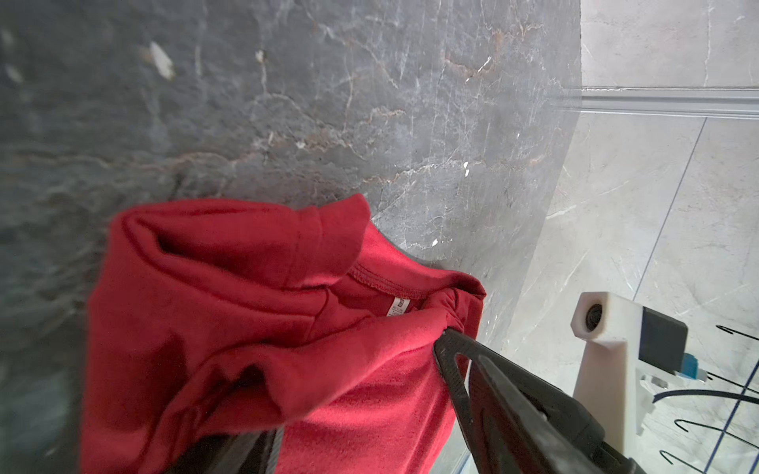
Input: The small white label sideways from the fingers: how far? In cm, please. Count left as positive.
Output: -1.2
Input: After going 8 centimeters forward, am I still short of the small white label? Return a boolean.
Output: False
